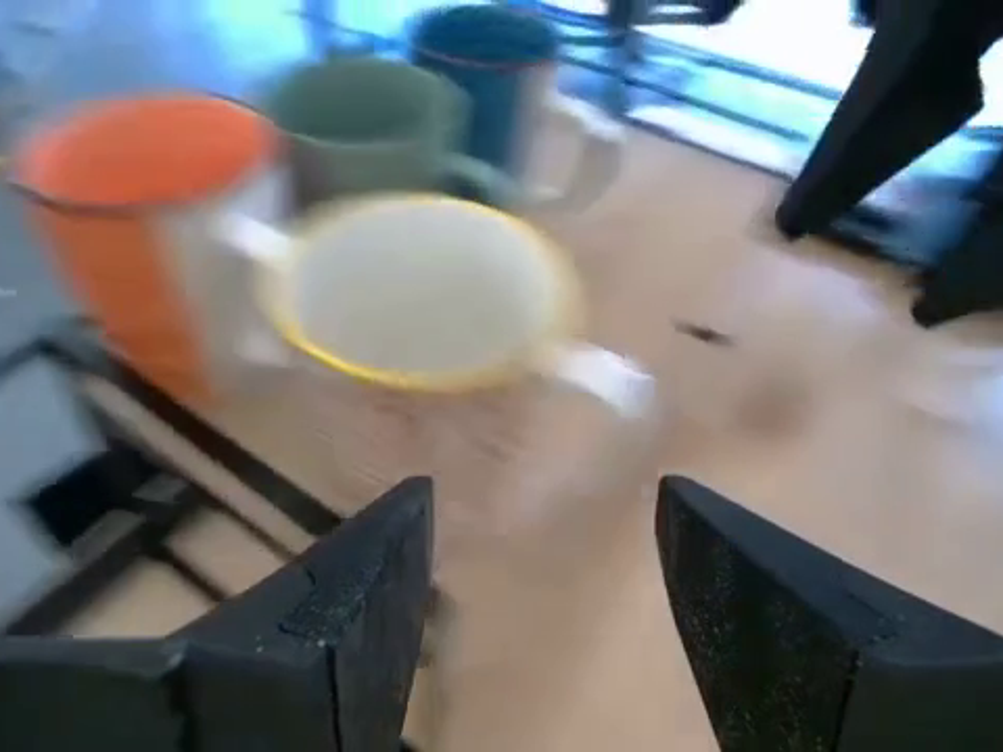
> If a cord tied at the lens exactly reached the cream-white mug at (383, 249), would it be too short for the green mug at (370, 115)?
yes
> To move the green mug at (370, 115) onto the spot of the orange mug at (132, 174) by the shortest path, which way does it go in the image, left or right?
left
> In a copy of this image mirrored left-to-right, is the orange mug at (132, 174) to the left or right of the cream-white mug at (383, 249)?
right
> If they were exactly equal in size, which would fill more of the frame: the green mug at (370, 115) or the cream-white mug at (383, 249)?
the cream-white mug
